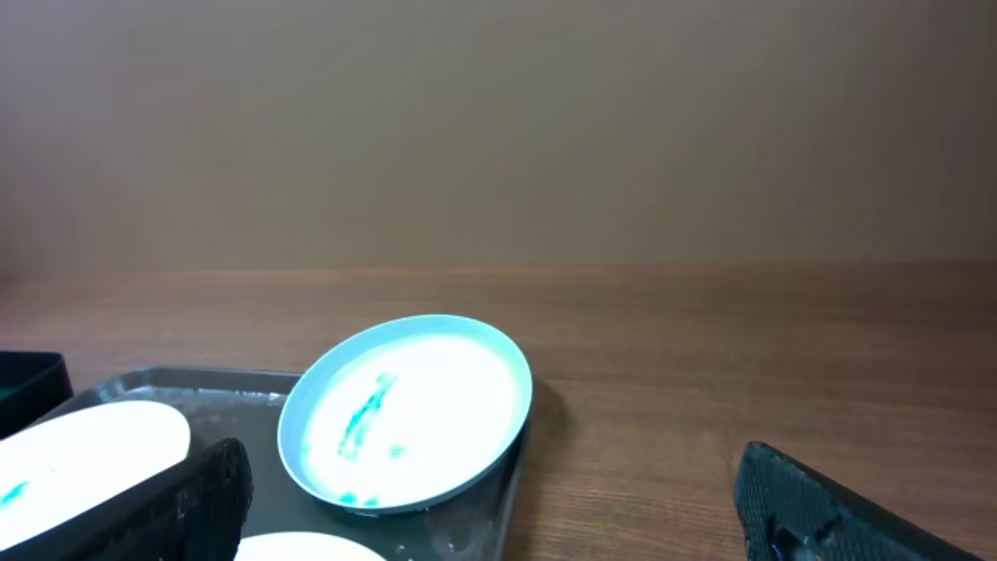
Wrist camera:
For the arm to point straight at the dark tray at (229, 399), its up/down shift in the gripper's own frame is 21 centimetres down.
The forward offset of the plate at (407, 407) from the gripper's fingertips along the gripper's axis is 24 centimetres.
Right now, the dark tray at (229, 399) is 42 centimetres from the gripper tips.
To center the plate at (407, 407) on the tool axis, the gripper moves 7 centimetres left and 18 centimetres down.
